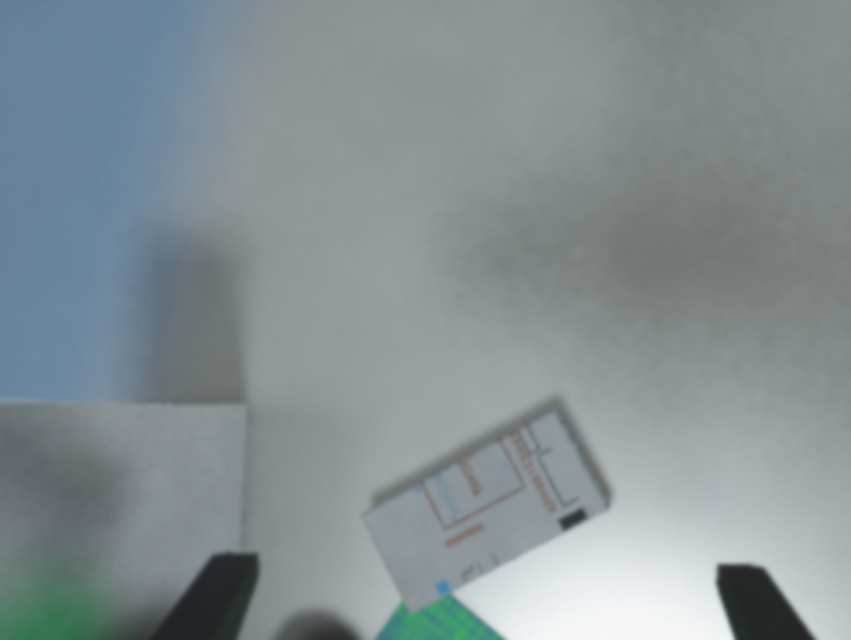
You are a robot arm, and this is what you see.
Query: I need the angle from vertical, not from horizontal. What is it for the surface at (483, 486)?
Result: ~90°
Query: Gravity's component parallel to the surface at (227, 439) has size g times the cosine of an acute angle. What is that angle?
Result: ~0°
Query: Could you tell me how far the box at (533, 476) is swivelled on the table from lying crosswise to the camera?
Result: ~28°
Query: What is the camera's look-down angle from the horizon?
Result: ~75°
